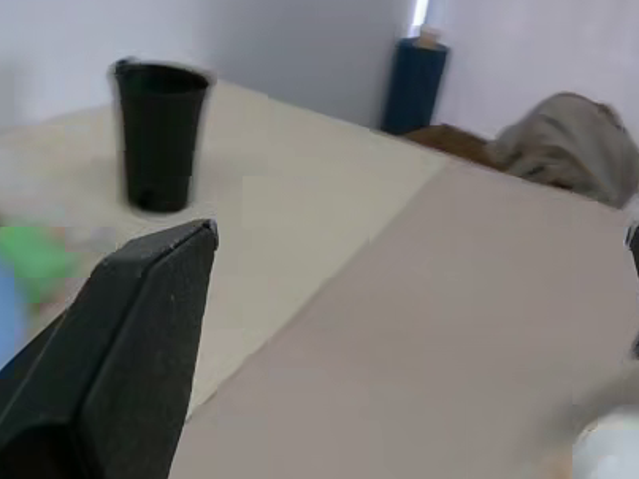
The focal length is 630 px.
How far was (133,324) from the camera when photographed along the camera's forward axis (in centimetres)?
7.1

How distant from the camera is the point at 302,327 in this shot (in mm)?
462

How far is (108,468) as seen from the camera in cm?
6.6

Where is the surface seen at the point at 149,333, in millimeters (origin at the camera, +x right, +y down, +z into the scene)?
(-20, 11, 75)

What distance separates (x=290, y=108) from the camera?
2.867 ft

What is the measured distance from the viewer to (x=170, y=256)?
0.084m

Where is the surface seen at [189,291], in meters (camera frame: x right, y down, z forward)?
(-0.018, 0.007, 0.092)

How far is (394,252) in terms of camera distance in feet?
1.896

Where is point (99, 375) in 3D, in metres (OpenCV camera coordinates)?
(-0.022, 0.013, 0.064)

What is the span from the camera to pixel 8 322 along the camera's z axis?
370mm

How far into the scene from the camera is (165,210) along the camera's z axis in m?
0.579

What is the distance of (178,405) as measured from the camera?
0.088 m
